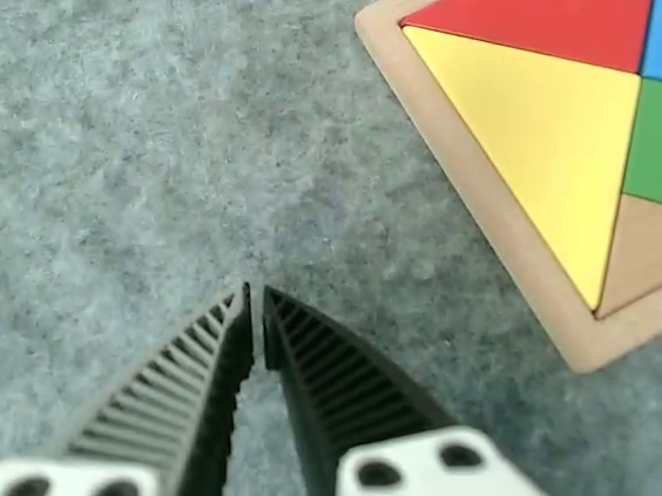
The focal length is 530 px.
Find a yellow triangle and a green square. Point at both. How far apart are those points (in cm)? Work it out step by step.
Yellow triangle: at (551, 120), depth ≈ 14.4 cm
Green square: at (655, 156), depth ≈ 14.0 cm
Offset in the image plane ≈ 2.8 cm
Depth offset = 14.4 − 14.0 = 0.4 cm
Distance = √(offset in the image plane² + depth offset²) = √(2.8² + 0.4²) = 2.8 cm
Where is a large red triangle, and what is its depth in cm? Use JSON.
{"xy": [574, 0], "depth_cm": 15.1}
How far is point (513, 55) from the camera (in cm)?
14.9
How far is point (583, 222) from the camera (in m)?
0.14
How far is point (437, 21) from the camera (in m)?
0.15
